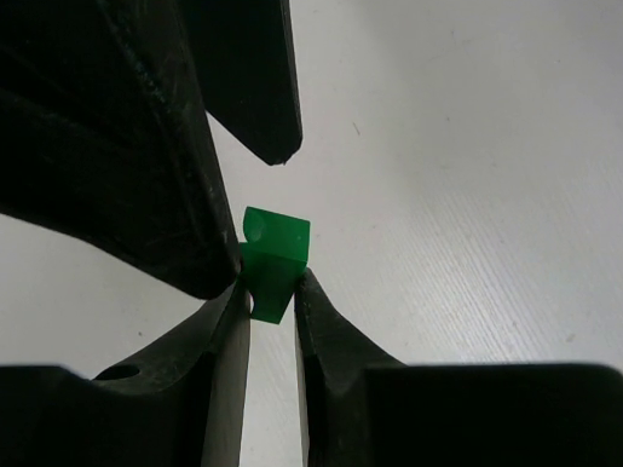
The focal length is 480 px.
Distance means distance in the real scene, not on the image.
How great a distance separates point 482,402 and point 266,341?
31.6cm

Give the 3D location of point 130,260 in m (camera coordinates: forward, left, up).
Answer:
(0.091, 0.035, -0.005)

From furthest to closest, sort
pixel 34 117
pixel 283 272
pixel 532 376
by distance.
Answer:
1. pixel 283 272
2. pixel 34 117
3. pixel 532 376

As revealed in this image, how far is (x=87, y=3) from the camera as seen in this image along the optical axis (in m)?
0.058

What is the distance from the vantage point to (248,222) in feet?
0.433

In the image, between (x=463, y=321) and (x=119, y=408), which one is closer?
(x=119, y=408)

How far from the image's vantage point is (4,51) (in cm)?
6.4

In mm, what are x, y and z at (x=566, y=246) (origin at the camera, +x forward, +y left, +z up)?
(332, -174, -9)

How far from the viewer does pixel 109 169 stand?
7.7 cm

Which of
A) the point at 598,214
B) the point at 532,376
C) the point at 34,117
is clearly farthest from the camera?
the point at 598,214

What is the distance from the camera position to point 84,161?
7.5cm

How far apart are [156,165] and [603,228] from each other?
340 millimetres

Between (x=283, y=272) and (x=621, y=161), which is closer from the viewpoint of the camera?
(x=283, y=272)

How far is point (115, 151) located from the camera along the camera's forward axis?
7.4cm

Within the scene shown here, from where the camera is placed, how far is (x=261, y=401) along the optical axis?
33.7 centimetres

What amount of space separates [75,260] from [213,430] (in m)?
0.318

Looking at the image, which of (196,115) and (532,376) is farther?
(196,115)

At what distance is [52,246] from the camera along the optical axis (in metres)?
0.350

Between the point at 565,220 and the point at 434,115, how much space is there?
0.115 meters

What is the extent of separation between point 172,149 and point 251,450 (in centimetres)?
31.1

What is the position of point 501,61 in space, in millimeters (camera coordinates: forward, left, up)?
(340, -135, 123)

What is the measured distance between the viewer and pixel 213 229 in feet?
0.275

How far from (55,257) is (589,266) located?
0.382m
